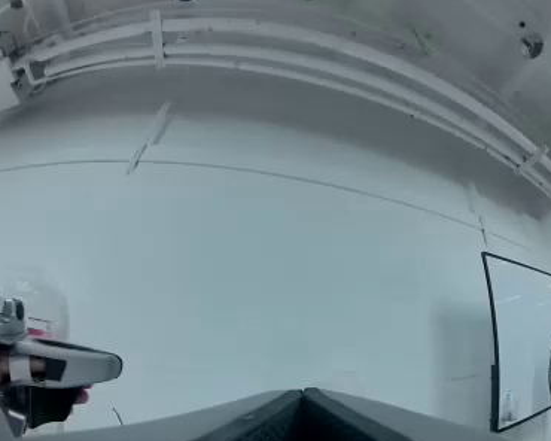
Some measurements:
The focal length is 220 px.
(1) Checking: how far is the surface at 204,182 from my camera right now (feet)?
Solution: About 4ft
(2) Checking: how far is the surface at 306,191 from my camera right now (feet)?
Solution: About 4ft
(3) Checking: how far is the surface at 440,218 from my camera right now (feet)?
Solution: About 5ft
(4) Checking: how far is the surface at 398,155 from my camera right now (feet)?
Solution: About 6ft
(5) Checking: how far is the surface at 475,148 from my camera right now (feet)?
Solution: About 7ft
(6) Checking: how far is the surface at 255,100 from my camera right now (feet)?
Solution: About 6ft
